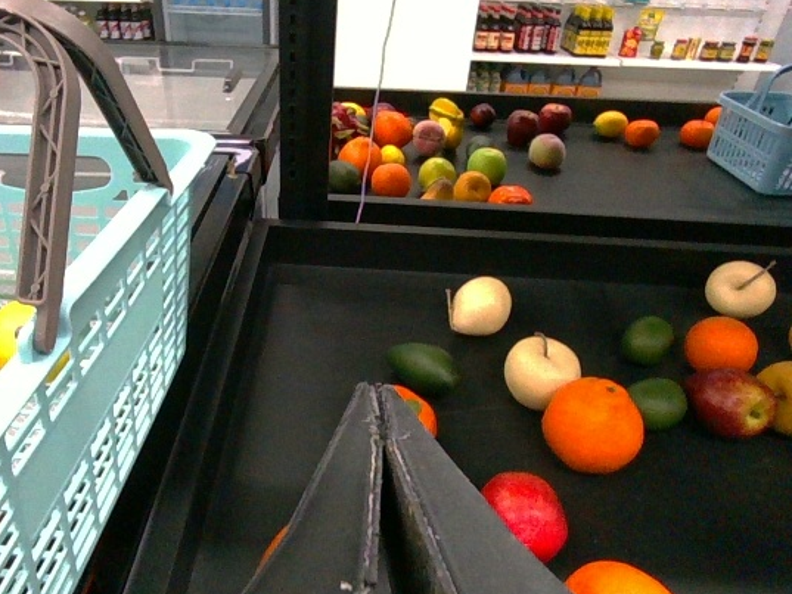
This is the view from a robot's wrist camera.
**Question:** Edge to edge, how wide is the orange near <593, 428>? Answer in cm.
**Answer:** 9.2 cm.

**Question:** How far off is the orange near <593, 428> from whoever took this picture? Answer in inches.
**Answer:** 22.5 in.

